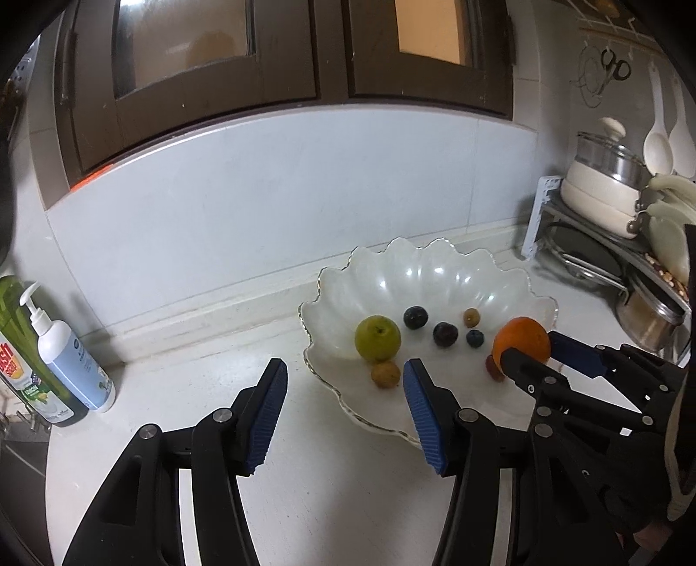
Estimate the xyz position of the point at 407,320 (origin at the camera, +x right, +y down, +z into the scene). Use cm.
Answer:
(7.2, 2.9, 30.4)

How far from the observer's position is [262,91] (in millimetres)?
247

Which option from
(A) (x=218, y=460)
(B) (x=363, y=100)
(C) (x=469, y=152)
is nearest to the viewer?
(A) (x=218, y=460)

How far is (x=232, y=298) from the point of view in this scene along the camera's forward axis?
12.72 inches

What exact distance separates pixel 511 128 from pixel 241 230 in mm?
452

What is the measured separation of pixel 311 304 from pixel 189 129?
26.4cm

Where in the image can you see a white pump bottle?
(65, 352)

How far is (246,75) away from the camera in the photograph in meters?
0.226

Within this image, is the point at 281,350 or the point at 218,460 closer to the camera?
the point at 218,460

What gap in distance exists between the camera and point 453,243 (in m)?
0.404

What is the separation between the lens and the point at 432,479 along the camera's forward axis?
0.183m

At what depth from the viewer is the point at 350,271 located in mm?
329

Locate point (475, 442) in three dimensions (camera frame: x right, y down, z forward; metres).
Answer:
(0.038, 0.042, 0.062)

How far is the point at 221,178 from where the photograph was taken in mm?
240

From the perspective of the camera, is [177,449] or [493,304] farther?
[493,304]

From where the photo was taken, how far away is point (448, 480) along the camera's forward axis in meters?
0.180

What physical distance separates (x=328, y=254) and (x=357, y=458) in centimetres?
24.5

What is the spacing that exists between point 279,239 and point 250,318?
111mm

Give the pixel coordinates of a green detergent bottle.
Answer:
(22,348)
